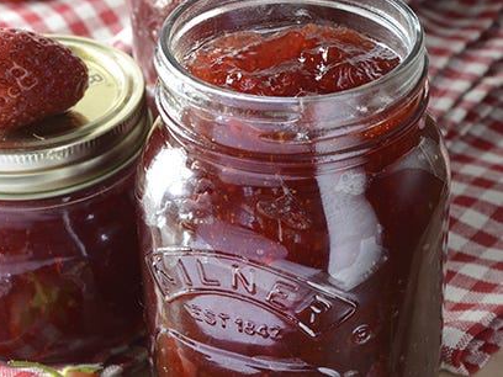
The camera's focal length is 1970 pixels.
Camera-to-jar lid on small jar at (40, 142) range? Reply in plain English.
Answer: Judging by eye, the jar lid on small jar at (40, 142) is 0.627 m from the camera.
